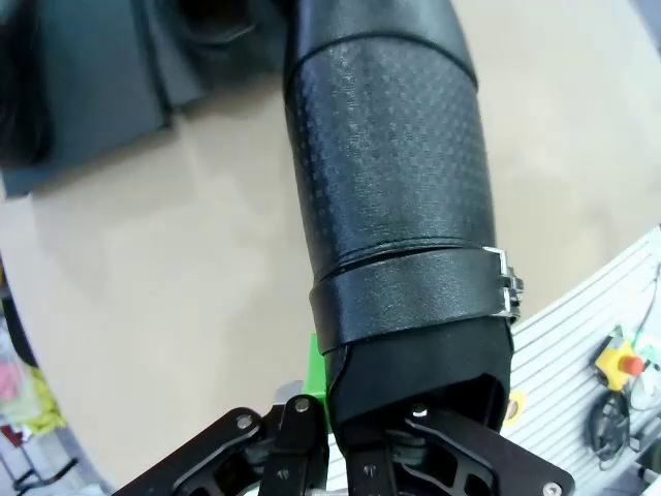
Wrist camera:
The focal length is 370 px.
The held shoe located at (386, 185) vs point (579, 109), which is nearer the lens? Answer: The held shoe located at (386, 185).
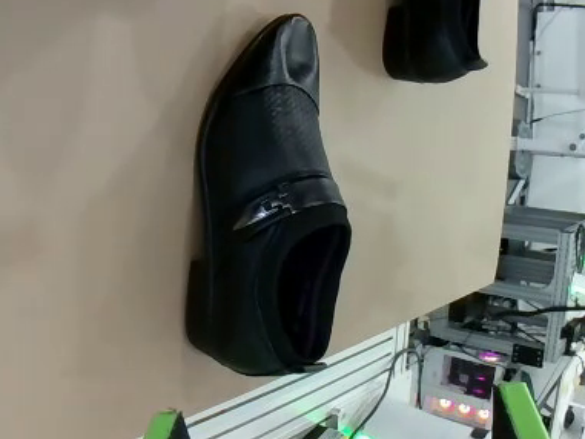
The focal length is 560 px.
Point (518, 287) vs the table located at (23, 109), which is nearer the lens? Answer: The table located at (23, 109).
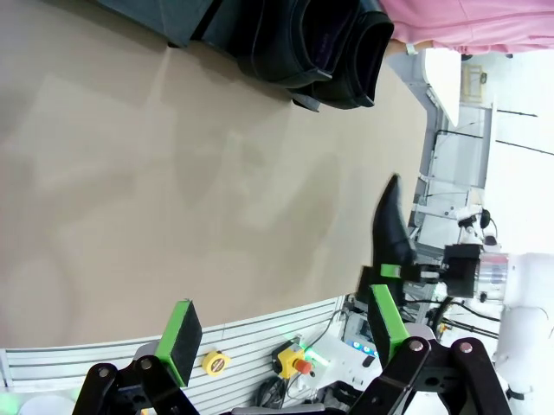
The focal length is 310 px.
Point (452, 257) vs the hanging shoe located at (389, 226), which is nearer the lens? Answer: Point (452, 257).
